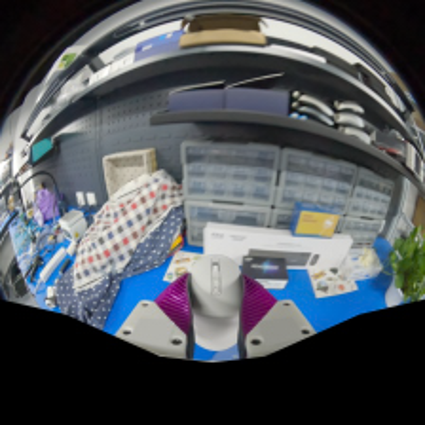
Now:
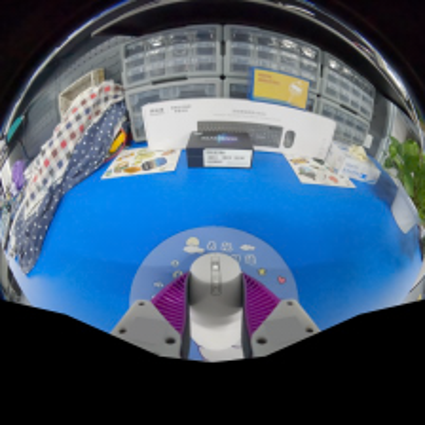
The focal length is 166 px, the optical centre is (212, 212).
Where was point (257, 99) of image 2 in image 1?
[297, 235]
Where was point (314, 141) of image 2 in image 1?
[332, 257]
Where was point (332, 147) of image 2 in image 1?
[347, 258]
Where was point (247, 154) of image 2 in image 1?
[283, 282]
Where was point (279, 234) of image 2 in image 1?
hidden
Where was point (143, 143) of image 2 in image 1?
[197, 248]
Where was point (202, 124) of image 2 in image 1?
[252, 251]
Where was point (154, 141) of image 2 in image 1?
[210, 255]
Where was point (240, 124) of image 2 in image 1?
[280, 252]
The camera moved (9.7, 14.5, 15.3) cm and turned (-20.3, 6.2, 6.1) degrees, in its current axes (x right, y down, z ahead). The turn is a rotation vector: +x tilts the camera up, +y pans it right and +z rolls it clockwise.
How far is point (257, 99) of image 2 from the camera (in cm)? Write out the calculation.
Match in image 1: (297, 235)
Lens distortion: too large to triangulate
Estimated depth ≈ 31.4 cm
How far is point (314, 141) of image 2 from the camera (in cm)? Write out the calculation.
Match in image 1: (332, 257)
Lens distortion: too large to triangulate
Estimated depth ≈ 37.7 cm
